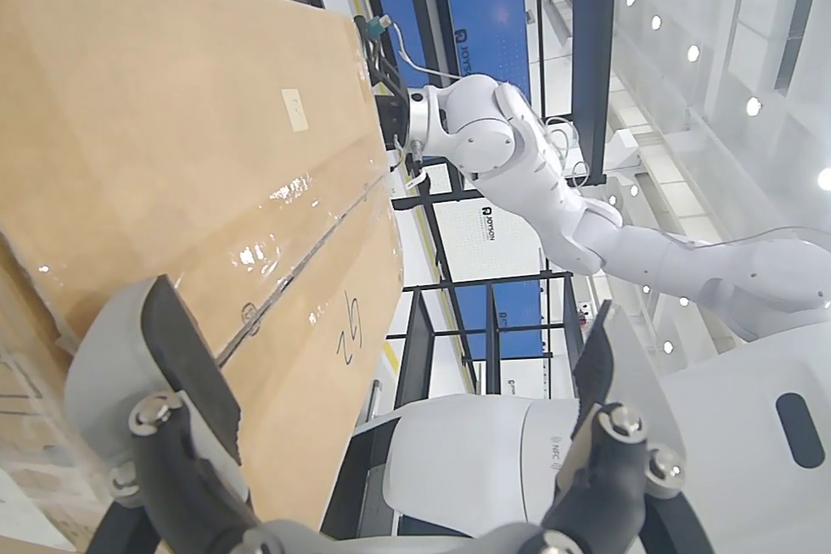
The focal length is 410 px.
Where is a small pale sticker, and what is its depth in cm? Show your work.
Pixel: (294, 110)
Endpoints: (289, 88), (301, 130)
Span in the image = √((301 − 289)² + (130 − 88)²) = 44 px
Actual span ≈ 2.1 cm
Depth = focal length × actual span / span in the image = 410 × 2.1 / 44 = 19.6 cm
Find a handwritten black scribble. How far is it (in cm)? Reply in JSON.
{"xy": [353, 334], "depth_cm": 26.8}
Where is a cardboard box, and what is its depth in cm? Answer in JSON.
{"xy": [98, 115], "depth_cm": 10.2}
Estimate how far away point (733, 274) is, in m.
0.515
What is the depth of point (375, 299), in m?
0.321
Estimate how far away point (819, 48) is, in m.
3.166
